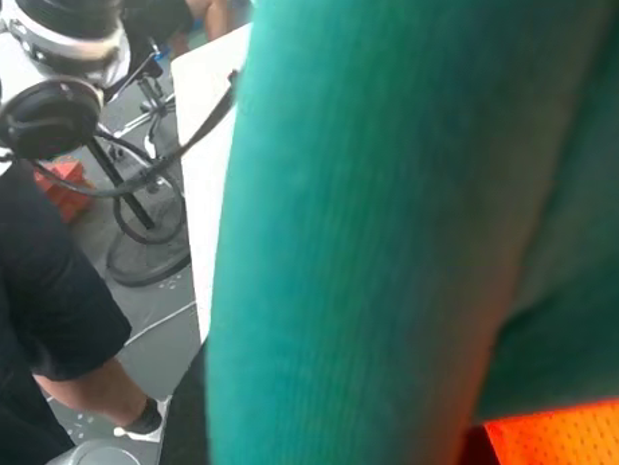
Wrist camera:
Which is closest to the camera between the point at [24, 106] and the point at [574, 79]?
the point at [574, 79]
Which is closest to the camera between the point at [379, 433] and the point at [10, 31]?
the point at [379, 433]
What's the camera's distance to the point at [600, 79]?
approximately 6.9 centimetres
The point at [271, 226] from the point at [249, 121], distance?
approximately 1.2 centimetres
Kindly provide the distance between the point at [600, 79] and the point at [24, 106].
approximately 31.7 centimetres
